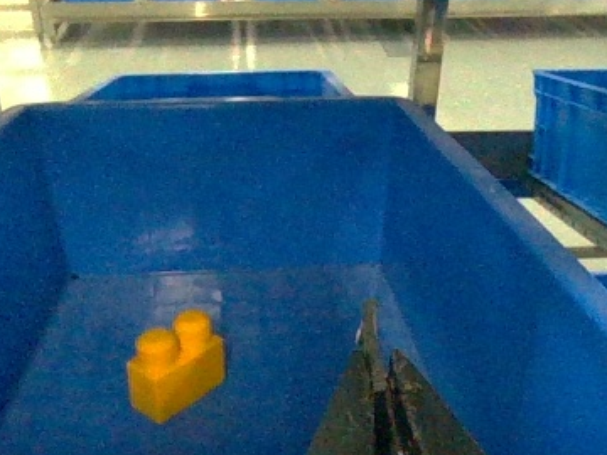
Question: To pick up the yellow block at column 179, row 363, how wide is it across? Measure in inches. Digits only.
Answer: 3

